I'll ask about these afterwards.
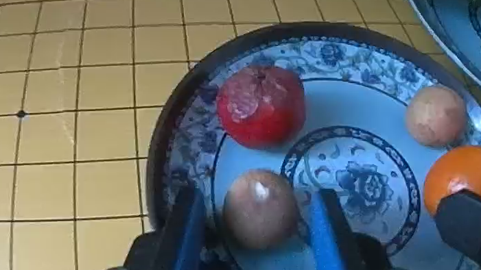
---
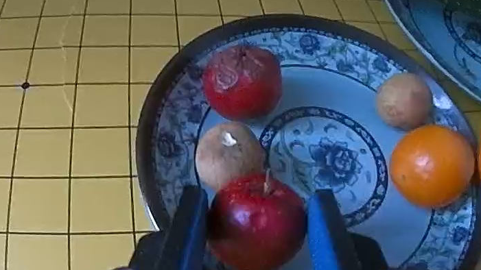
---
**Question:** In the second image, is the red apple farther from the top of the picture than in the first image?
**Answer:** Yes

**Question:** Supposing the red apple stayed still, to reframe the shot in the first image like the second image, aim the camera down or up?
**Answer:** Up

